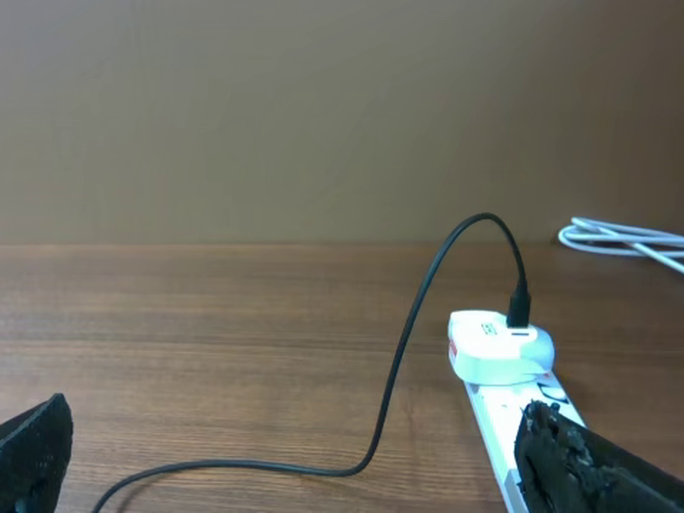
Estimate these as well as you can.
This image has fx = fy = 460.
what depth is the surface at (120,366) at
Estimated at 387 mm.
From the camera's viewpoint, is the surface at (9,124) closer in than the surface at (29,436)? True or false?
false
What's the distance to the surface at (492,248) from the camera position?
Somewhere near 620 mm.
Is the surface at (237,126) nearer to the camera than the surface at (49,405), or the other way round?
The surface at (49,405).
What's the camera depth reading for the surface at (329,81)?
544 mm from the camera.
